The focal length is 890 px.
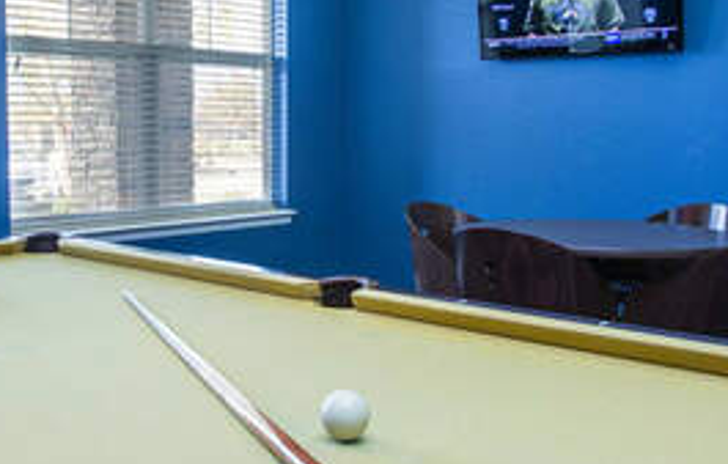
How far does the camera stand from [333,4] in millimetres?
4838

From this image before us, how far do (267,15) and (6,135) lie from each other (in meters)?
1.65

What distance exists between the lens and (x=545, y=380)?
1309 mm

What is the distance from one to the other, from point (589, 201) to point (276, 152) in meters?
1.62

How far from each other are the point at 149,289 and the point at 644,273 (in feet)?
4.66

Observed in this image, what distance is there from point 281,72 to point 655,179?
1932 mm

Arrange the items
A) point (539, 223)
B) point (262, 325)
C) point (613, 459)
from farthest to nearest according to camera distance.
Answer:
point (539, 223)
point (262, 325)
point (613, 459)

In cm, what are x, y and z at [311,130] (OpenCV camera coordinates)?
(-29, -55, 480)

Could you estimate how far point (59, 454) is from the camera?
98 centimetres

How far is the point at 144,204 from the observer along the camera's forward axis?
4.09 m

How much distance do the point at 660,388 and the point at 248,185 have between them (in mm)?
3498

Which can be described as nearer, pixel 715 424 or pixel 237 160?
pixel 715 424

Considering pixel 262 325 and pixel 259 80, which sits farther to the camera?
pixel 259 80

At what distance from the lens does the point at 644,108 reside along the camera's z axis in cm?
390

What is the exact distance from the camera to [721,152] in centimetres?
373

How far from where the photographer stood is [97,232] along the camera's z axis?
3.69 meters

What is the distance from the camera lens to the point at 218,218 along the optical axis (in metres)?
4.35

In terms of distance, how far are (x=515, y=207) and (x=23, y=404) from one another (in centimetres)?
339

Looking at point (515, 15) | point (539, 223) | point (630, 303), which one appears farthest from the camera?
point (515, 15)

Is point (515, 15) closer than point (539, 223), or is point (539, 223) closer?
point (539, 223)

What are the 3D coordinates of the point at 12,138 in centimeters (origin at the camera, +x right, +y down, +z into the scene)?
(-146, -39, 355)

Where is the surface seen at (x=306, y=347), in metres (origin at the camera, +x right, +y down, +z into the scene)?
(-0.10, 0.20, 1.50)

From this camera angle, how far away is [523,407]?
1181mm
